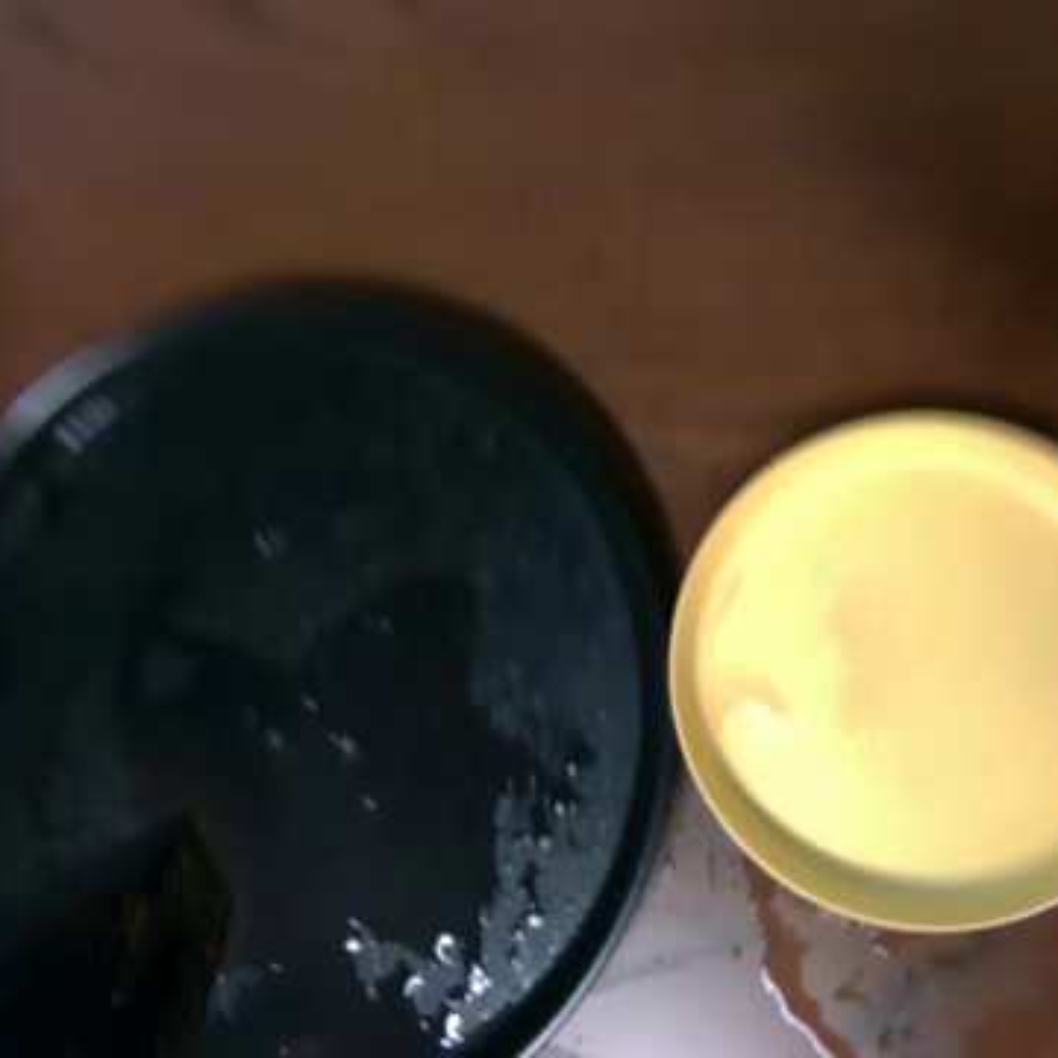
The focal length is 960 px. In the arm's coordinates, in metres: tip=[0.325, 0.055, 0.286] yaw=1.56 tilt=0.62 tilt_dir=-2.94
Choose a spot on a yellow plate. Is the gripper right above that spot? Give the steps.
Yellow plate: pixel (933, 636)
Where the gripper would land: (784, 742)
Offset right in the picture: about 0.059 m
Offset up in the picture: about 0.041 m
Picture right, in the arm's axes = (cos(yaw), sin(yaw)) = (cos(1.56), sin(1.56)) = (0.011, 1.000)
Picture up, in the arm's axes = (-sin(yaw), cos(yaw)) = (-1.000, 0.011)
Move = offset right * picture right + offset up * picture up = 0.059 * (0.011, 1.000) + 0.041 * (-1.000, 0.011) = (-0.040, 0.059) m
Goal = tip + move = (0.325, 0.055) + (-0.040, 0.059) = (0.285, 0.114) m
Distance to move = sqrt((-0.040)^2 + 0.059^2) = 0.071 m
Lined up (within 0.02 m)? 0.071 >= 0.02, so no
